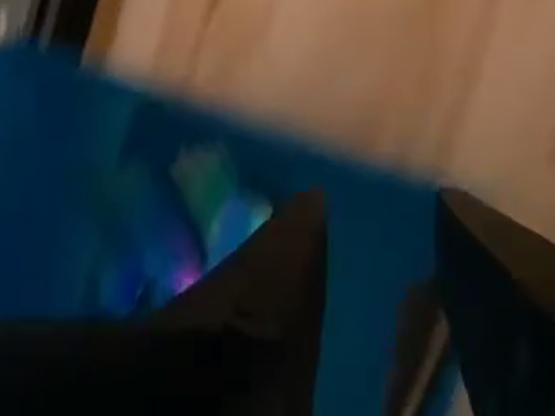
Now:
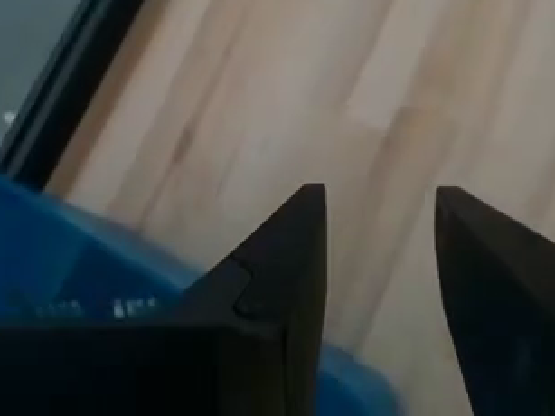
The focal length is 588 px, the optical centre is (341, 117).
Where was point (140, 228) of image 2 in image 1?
[187, 88]
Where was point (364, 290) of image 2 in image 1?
[438, 112]
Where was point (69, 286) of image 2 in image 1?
[128, 156]
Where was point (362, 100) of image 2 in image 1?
out of view
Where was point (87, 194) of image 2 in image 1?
[127, 62]
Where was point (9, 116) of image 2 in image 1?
hidden
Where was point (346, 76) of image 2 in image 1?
out of view
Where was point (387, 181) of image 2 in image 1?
out of view
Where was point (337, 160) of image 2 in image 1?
out of view
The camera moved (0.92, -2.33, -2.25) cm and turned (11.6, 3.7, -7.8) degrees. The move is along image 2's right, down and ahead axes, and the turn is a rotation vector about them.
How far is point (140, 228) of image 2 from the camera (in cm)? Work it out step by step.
In image 1: (187, 88)
Lens distortion: small
Corrected for the turn = (187, 88) rotated by (-11.6, -3.7, 7.8) degrees = (142, 184)
Parallax in y = 184 − 228 = -44 px
Pixels from centre = 184 − 117 = 67 px
Depth = (focal length × move down − pixels from centre × move ahead) ÷ parallax = (588 × (-2.33) − 67 × (-2.25)) ÷ (-44) = (-1370.04 − (-150.75)) ÷ (-44) = -1219.29 ÷ (-44) = 27.7 cm
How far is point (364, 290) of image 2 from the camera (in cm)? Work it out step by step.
In image 1: (438, 112)
Lens distortion: small
Corrected for the turn = (438, 112) rotated by (-11.6, -3.7, 7.8) degrees = (393, 243)
Parallax in y = 243 − 290 = -47 px
Pixels from centre = 243 − 117 = 126 px
Depth = (focal length × move down − pixels from centre × move ahead) ÷ parallax = (588 × (-2.33) − 126 × (-2.25)) ÷ (-47) = (-1370.04 − (-283.5)) ÷ (-47) = -1086.54 ÷ (-47) = 23.1 cm
